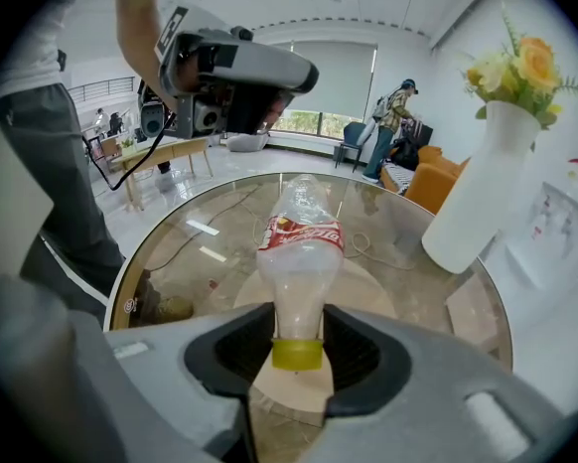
Less than 0.07 metres between the lens and the cap at [299, 352]?
=> no
Which sits in front relative to the camera, the spot at [333, 116] or the spot at [182, 115]?
=> the spot at [182, 115]
Which is nearer in depth, the spot at [313, 113] or the spot at [410, 224]?
=> the spot at [410, 224]
Depth-wise, which is further back, the spot at [273, 133] or the spot at [171, 171]?
=> the spot at [273, 133]
Estimate how far the cap at [299, 352] lies from the spot at [273, 133] in the physical scene.
=> ~3.97 metres
Say the depth of the spot at [386, 142].
=> ~1.64 metres
